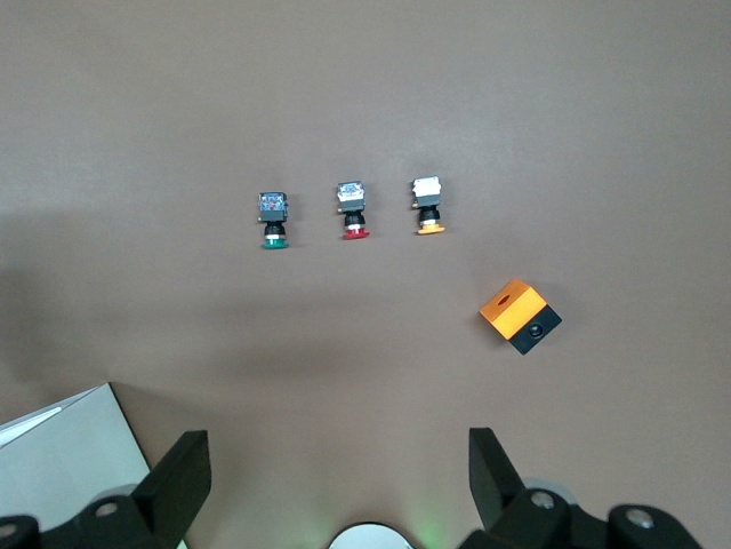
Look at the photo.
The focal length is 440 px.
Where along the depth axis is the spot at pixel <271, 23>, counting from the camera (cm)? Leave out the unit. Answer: 61.0
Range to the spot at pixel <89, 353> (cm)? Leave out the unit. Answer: 68.7
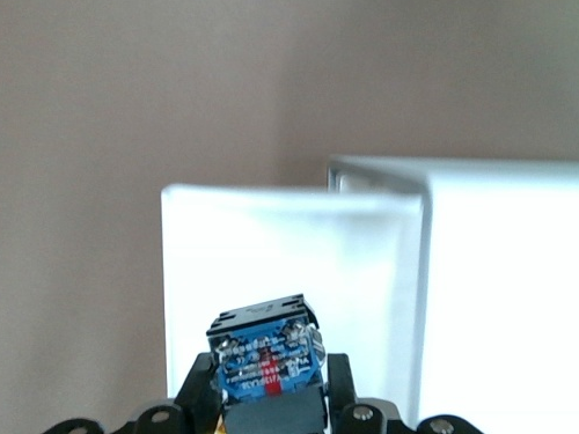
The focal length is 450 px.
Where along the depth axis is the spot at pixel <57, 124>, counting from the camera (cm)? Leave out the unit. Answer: 45.2
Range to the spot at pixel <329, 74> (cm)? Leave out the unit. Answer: 46.5
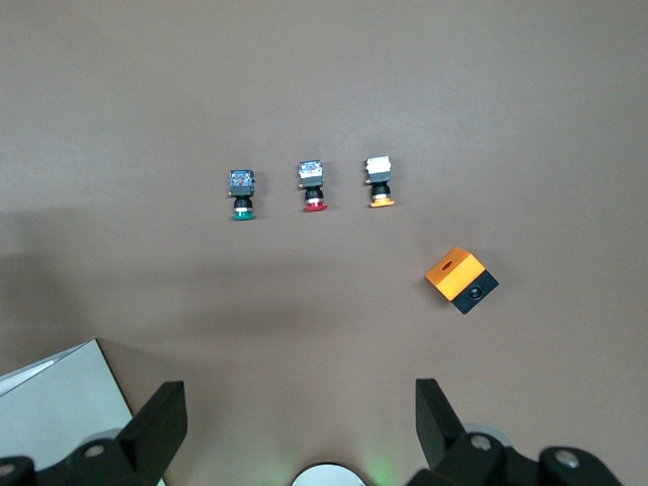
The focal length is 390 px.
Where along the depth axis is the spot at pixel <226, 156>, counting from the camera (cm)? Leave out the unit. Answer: 64.0
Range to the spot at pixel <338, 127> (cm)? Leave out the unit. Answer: 63.0
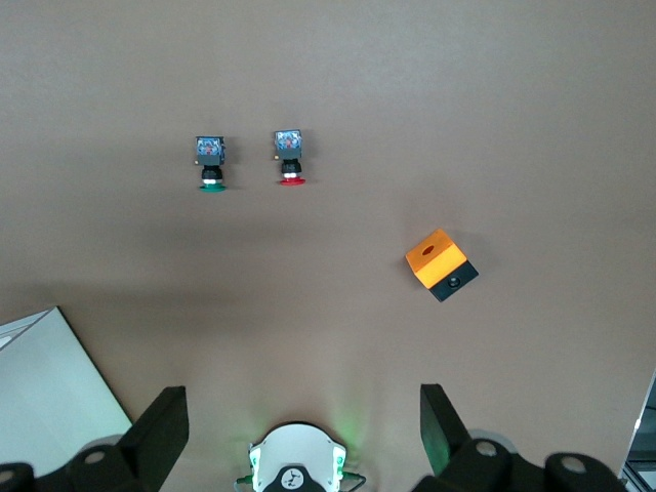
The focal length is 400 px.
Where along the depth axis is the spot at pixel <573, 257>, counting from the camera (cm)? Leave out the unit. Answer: 65.1
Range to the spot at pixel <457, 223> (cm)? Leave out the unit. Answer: 62.8
